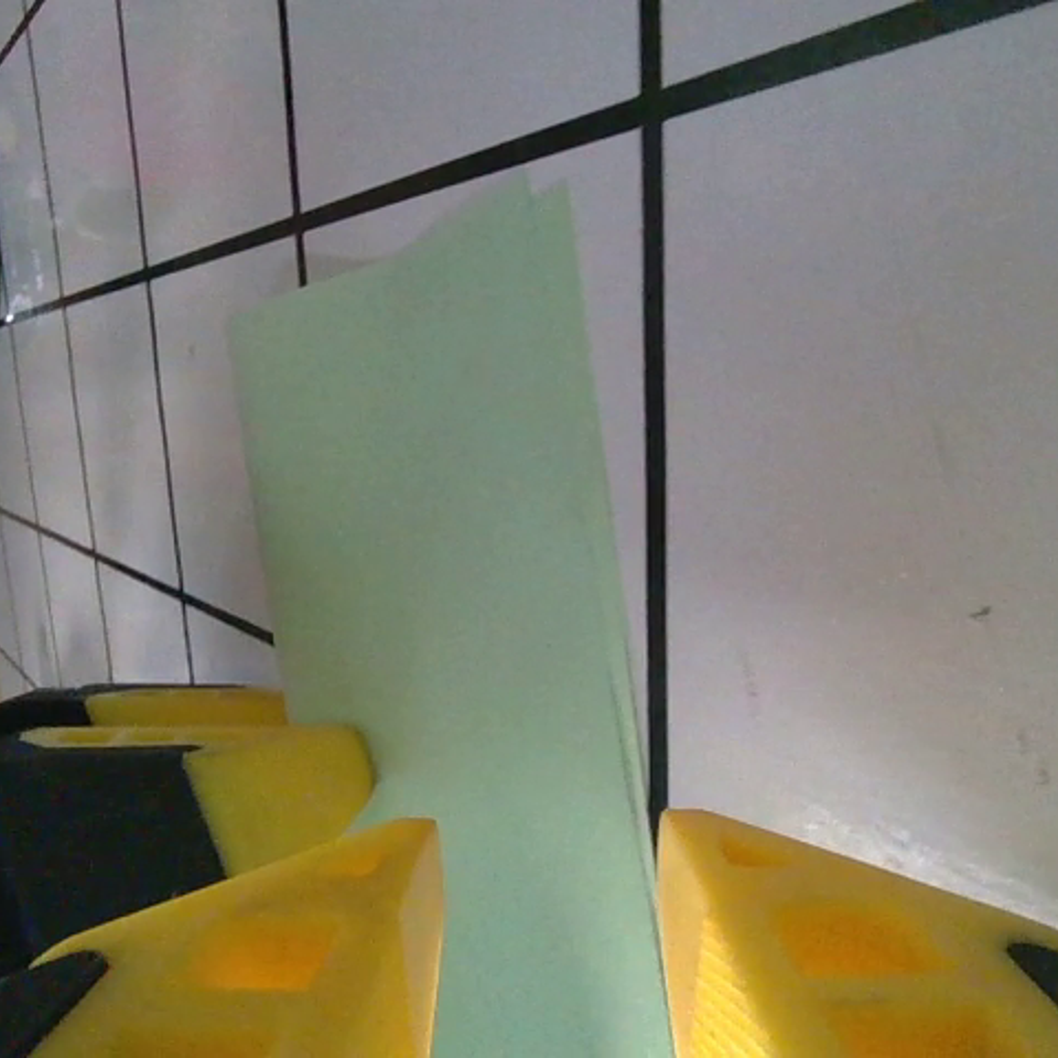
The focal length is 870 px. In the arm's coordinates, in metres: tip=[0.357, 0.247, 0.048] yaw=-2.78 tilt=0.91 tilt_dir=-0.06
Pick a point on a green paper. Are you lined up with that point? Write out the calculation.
Green paper: pixel (417, 391)
Spot straight below the gripper: (749, 769)
Offset right in the image ≈ -0.072 m
Offset up in the image ≈ 0.053 m
Image right, in the arm's axes = (cos(yaw), sin(yaw)) = (cos(-2.78), sin(-2.78)) = (-0.935, -0.354)
Image up, in the arm's axes = (-sin(yaw), cos(yaw)) = (0.354, -0.935)
Move = offset right · image right + offset up · image up = -0.072 · (-0.935, -0.354) + 0.053 · (0.354, -0.935) = (0.086, -0.024) m
Target = tip + move = (0.357, 0.247) + (0.086, -0.024) = (0.443, 0.223) m
Length of the move = √(0.086² + (-0.024)²) = 0.089 m
Lined up (within 0.02 m)? 0.089 ≥ 0.02, so no
